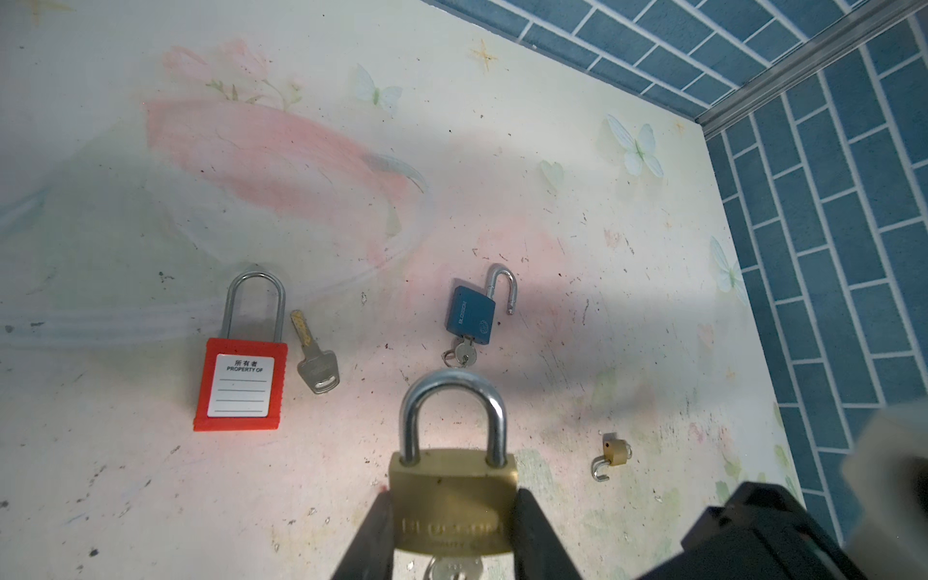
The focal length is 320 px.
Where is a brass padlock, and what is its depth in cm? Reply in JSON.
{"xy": [452, 488], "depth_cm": 8.8}
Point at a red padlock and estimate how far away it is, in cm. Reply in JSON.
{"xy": [246, 365], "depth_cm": 17.9}
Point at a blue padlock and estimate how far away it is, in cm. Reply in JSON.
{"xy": [471, 305], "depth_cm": 26.0}
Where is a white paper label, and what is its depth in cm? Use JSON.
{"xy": [239, 397], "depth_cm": 17.5}
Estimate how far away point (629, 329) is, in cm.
36.7
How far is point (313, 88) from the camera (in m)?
0.252
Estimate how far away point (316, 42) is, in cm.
26.1
